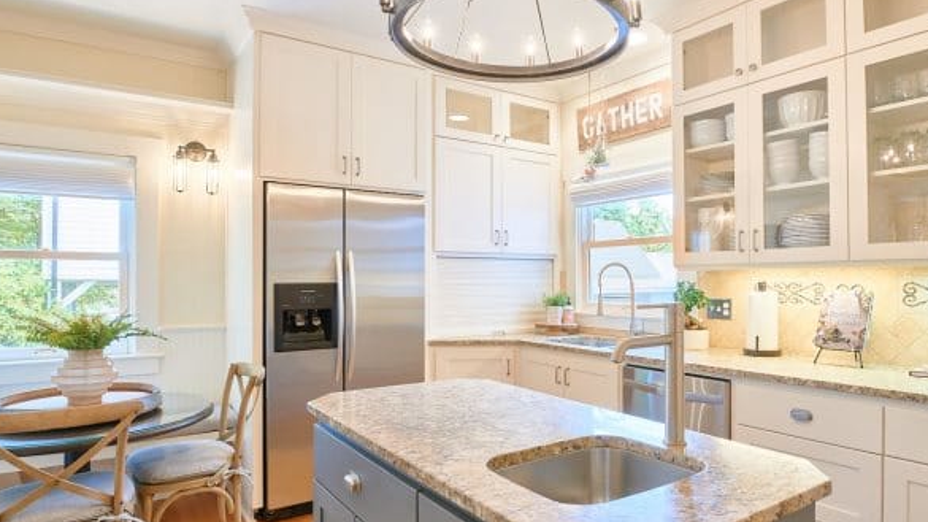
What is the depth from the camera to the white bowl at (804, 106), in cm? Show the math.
Opposite edges: (777, 107), (826, 107)
Actual span across the line of sight ≈ 22.0 cm
Span in the image = 826 - 777 = 49 px
Focal length ≈ 580 px
Distance = focal length · actual span / span in the image = 580 · 22.0 / 49 = 260.4 cm
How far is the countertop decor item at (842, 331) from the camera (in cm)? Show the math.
Opposite edges: (862, 287), (813, 363)
Actual span across the line of sight ≈ 39.0 cm
Span in the image = √((862 - 813)² + (363 - 287)²) = 90 px
Distance = focal length · actual span / span in the image = 580 · 39.0 / 90 = 251.3 cm
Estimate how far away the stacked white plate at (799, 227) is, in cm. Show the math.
Opposite edges: (776, 231), (829, 228)
Actual span across the line of sight ≈ 24.0 cm
Span in the image = √((829 - 776)² + (231 - 228)²) = 53 px
Distance = focal length · actual span / span in the image = 580 · 24.0 / 53 = 262.6 cm
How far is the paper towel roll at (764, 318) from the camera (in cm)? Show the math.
Opposite edges: (762, 280), (761, 356)
Actual span across the line of sight ≈ 36.0 cm
Span in the image = √((762 - 761)² + (356 - 280)²) = 76 px
Distance = focal length · actual span / span in the image = 580 · 36.0 / 76 = 274.7 cm
